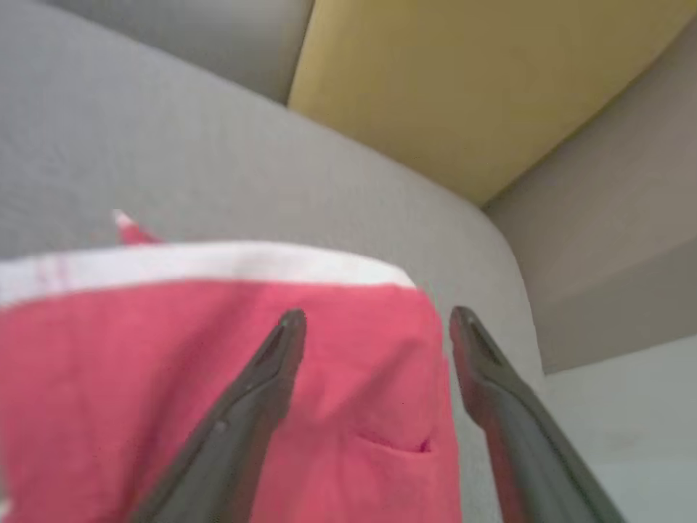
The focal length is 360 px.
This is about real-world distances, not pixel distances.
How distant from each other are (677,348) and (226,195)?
2.027 feet

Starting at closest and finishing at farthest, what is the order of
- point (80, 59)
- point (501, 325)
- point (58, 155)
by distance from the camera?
point (58, 155)
point (80, 59)
point (501, 325)

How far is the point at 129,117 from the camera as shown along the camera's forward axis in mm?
250

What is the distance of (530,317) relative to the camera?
36.0 centimetres

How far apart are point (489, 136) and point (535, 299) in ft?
0.661

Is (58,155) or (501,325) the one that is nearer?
(58,155)

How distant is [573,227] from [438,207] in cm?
16.9

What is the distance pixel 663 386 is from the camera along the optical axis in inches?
18.36

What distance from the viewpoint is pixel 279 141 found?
0.309 meters

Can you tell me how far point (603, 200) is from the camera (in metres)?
0.377

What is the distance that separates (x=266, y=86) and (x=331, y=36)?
12.3cm

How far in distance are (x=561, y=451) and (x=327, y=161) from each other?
29.9cm

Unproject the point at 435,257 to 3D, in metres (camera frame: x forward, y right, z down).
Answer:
(0.327, 0.080, -0.004)

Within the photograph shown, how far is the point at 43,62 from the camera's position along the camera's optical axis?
245 mm

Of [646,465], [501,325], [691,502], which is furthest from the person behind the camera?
[646,465]

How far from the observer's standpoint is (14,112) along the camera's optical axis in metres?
0.214

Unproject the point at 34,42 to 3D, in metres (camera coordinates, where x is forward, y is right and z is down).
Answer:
(0.252, -0.211, -0.147)

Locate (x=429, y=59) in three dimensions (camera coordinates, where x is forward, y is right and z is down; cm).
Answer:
(35.0, 7.8, -19.3)

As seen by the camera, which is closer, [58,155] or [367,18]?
[58,155]

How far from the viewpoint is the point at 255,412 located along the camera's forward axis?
2.88 inches

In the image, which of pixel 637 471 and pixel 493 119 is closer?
pixel 493 119

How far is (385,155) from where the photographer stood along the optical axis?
17.60 inches

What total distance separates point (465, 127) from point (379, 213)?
6.70 inches
